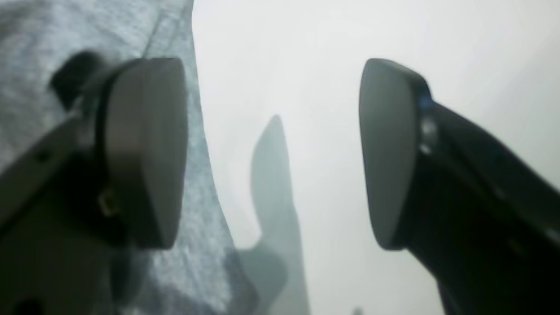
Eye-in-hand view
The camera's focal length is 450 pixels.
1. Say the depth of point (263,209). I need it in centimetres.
16.9 centimetres.
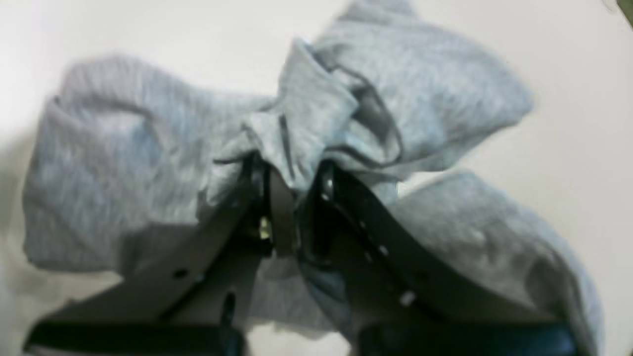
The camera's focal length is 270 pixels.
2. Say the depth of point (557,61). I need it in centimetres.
29.1 centimetres.
